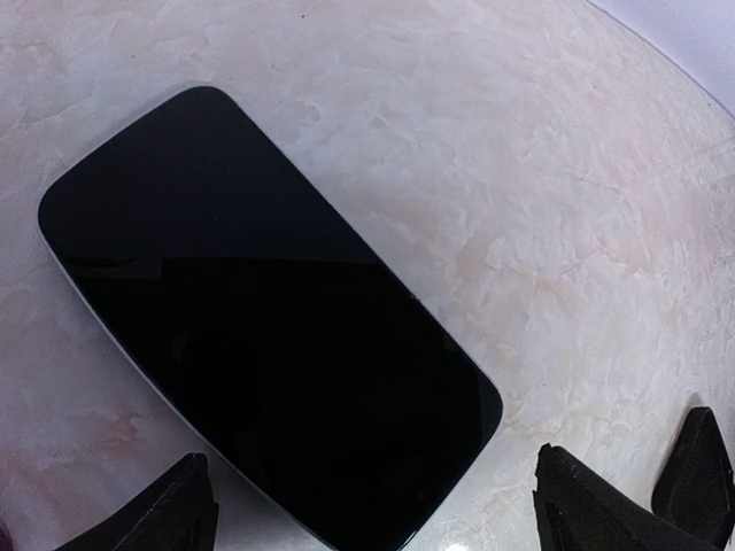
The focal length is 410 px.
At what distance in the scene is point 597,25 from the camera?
0.747 feet

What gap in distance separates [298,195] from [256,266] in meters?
0.02

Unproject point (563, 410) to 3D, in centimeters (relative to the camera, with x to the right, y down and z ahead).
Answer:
(7.8, 5.4, 14.4)

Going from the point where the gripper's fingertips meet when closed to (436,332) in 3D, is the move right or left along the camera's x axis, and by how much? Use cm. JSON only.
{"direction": "right", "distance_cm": 1.9}

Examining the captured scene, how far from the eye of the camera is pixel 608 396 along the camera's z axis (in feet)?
0.51

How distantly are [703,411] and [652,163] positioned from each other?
0.16 metres

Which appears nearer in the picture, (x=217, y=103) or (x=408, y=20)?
(x=217, y=103)

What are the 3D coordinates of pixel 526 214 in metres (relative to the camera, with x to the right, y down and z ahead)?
(0.064, -0.025, 0.154)

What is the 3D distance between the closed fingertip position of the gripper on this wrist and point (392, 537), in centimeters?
2.6

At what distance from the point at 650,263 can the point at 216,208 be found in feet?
0.69

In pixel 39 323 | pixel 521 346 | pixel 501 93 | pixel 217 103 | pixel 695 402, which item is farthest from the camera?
pixel 695 402

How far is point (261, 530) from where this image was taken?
0.322 feet

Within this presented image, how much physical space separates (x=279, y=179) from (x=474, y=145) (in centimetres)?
8.2

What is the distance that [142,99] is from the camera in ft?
0.36

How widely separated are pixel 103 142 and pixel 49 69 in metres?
0.04

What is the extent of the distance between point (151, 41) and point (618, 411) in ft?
0.80

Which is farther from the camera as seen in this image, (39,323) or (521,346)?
(521,346)

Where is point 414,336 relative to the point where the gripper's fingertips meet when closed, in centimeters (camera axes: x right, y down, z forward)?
(1.2, -3.3, 2.2)

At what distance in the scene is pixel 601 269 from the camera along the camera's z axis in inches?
6.56

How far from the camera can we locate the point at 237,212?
0.11m

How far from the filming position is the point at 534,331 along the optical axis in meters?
0.14

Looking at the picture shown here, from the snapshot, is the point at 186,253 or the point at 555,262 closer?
the point at 186,253

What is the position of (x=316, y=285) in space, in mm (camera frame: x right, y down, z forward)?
(-14, 2, 110)

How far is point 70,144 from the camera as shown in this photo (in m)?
0.10

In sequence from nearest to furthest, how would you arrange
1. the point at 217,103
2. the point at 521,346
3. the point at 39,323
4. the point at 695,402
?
the point at 39,323 → the point at 217,103 → the point at 521,346 → the point at 695,402

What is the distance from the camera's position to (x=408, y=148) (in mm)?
140

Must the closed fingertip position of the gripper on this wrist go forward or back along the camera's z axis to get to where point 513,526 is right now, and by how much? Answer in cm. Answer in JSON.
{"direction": "forward", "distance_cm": 3.2}
